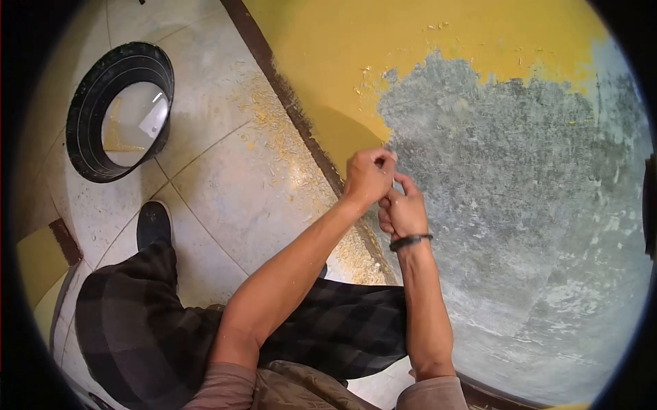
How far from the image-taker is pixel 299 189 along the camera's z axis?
618mm

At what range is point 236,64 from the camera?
1.438ft

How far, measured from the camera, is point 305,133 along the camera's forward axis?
1.860ft

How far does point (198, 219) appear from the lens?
456 mm

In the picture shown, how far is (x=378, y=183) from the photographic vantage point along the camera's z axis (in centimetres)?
31.4

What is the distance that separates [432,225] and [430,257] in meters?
0.190

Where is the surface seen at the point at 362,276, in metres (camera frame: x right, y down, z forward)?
(0.102, 0.284, 0.819)

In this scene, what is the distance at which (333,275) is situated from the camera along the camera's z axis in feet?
2.385

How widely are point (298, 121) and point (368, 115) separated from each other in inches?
10.19

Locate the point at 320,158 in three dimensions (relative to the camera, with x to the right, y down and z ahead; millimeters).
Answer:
(-47, -140, 607)

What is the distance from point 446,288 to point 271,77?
2.670 feet

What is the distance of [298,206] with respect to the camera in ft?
2.043

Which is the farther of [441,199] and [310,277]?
[441,199]

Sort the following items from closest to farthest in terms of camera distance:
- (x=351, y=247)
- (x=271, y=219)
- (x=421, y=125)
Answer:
(x=421, y=125)
(x=271, y=219)
(x=351, y=247)

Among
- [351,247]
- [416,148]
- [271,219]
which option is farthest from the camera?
[351,247]

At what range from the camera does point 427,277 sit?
0.891 ft

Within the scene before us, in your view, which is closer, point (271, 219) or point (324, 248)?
point (324, 248)

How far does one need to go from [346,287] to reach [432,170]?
0.348 meters

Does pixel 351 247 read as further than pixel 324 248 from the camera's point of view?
Yes

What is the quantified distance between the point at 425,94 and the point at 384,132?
12.4 centimetres

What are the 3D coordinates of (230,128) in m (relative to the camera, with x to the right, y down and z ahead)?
(-0.277, -0.203, 0.472)

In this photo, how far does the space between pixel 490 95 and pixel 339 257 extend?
0.670 meters

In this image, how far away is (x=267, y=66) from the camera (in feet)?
1.498
